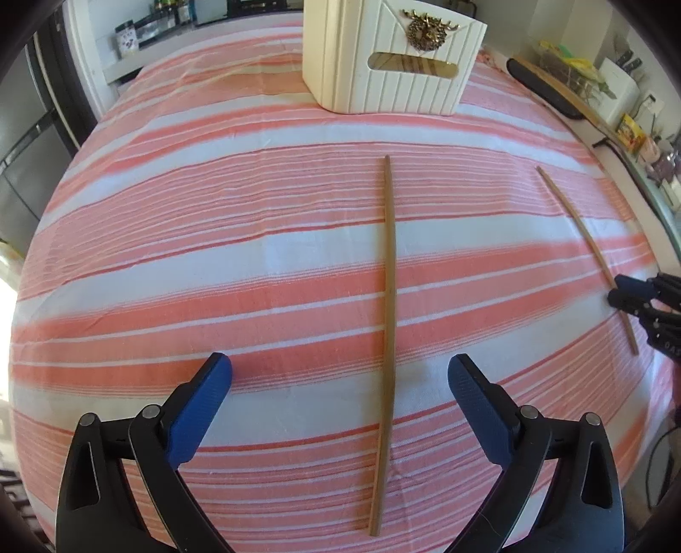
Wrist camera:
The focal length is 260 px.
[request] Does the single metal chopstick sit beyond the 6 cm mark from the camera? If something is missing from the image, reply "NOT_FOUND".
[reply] NOT_FOUND
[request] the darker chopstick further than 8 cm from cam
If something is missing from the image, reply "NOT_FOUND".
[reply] yes
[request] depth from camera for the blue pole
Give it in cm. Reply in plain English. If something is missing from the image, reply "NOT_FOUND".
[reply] NOT_FOUND
